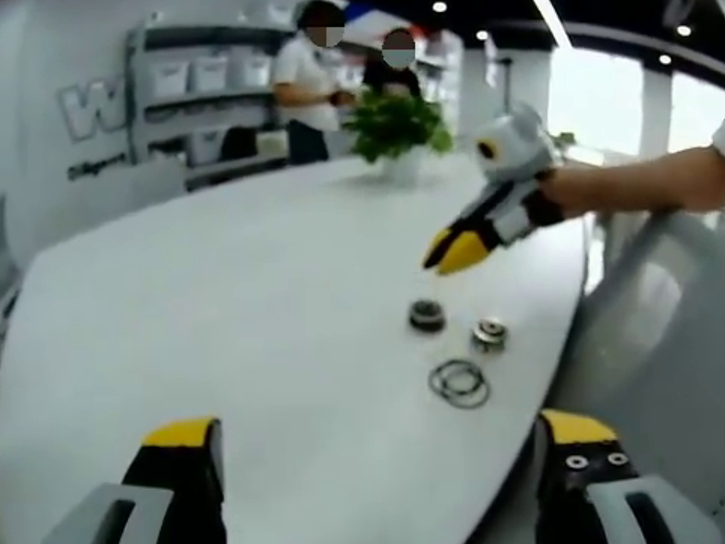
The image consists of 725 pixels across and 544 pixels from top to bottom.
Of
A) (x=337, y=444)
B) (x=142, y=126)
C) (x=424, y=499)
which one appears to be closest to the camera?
(x=424, y=499)

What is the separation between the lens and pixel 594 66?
3.161 metres

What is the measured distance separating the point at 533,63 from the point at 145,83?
17.365ft

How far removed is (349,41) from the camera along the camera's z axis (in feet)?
7.828

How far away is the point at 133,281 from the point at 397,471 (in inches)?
20.01

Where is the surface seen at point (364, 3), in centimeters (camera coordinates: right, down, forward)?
(-0.3, -319.5, 282.2)

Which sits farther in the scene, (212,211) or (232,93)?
(232,93)

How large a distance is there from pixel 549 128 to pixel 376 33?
120.45 inches

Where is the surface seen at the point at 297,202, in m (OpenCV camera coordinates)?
(-0.176, -0.187, 0.831)

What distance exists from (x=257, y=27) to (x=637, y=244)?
8.442 feet

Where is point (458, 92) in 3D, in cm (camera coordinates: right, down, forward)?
(140.0, -267.1, 406.6)

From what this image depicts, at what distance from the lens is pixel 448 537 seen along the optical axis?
148 millimetres

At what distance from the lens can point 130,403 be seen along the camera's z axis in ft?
0.772

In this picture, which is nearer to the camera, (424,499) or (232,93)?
(424,499)

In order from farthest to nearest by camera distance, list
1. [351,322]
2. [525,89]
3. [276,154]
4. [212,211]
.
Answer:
1. [525,89]
2. [276,154]
3. [212,211]
4. [351,322]

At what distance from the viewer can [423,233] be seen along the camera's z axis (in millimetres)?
604

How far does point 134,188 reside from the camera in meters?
1.005

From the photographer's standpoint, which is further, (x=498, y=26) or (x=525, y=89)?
(x=525, y=89)

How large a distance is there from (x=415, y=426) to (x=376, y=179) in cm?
93.4

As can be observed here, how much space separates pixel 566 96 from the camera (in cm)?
370.6

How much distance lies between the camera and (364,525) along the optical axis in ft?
0.526

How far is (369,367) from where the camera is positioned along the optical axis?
0.975ft

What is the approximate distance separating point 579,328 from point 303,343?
1.162 ft
